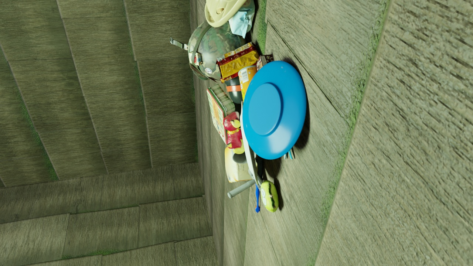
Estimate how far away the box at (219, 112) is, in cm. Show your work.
Endpoints: (215, 84), (226, 143)
True span ≈ 20.0 cm
Span in the image = √((226 − 215)² + (143 − 84)²) = 60 px
Focal length ≈ 340 px
Distance = focal length × true span ÷ span in the image = 340 × 20.0 ÷ 60 = 113.3 cm
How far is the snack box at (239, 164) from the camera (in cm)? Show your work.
Endpoints: (226, 147), (237, 182)
True span ≈ 14.0 cm
Span in the image = √((237 − 226)² + (182 − 147)²) = 37 px
Distance = focal length × true span ÷ span in the image = 340 × 14.0 ÷ 37 = 128.6 cm
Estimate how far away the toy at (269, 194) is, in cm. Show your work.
Endpoints: (267, 180), (271, 212)
True span ≈ 9.2 cm
Span in the image = √((271 − 267)² + (212 − 180)²) = 32 px
Distance = focal length × true span ÷ span in the image = 340 × 9.2 ÷ 32 = 97.7 cm
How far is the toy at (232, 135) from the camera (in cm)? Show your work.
Endpoints: (232, 111), (239, 154)
True span ≈ 13.4 cm
Span in the image = √((239 − 232)² + (154 − 111)²) = 44 px
Distance = focal length × true span ÷ span in the image = 340 × 13.4 ÷ 44 = 103.5 cm
